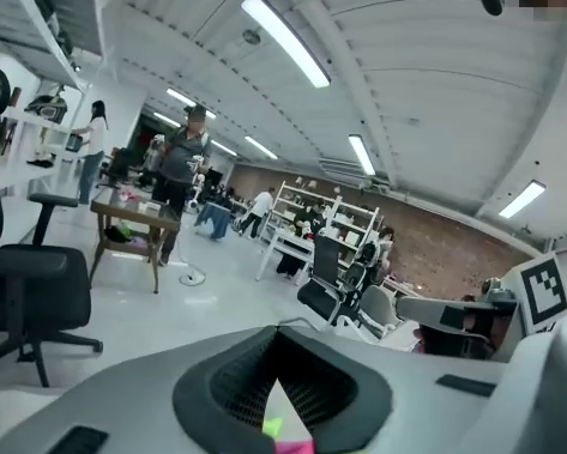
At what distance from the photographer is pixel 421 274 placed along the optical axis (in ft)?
11.767

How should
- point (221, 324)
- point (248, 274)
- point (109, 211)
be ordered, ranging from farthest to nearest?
point (248, 274) > point (221, 324) > point (109, 211)

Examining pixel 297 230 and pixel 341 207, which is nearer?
pixel 297 230

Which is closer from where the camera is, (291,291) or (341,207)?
(291,291)

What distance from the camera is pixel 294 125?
13.303ft

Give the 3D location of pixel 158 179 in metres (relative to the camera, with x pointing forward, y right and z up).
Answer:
(1.765, -1.389, 0.556)

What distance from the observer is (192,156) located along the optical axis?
1.756m

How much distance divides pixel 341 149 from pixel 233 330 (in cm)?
441.7

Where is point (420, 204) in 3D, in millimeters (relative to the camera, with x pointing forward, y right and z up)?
(3782, 3272, 583)

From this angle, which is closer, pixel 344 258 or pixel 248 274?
pixel 248 274

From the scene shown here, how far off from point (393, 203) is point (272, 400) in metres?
4.849

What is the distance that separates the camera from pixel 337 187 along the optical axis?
5015 mm

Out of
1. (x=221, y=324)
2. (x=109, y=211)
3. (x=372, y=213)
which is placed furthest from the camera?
(x=372, y=213)

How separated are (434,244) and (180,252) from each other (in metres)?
5.189

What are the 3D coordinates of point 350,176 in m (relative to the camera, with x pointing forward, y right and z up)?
(4.782, 1.844, 1.398)

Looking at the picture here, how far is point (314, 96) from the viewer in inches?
107.91

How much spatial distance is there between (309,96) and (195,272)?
3.310 m

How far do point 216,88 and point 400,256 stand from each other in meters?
5.772

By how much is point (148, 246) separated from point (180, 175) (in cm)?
84.1

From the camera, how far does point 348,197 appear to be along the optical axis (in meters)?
4.891

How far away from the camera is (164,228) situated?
120.4 centimetres

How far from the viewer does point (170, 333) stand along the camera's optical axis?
39.84 inches

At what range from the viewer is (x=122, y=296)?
1.062 meters
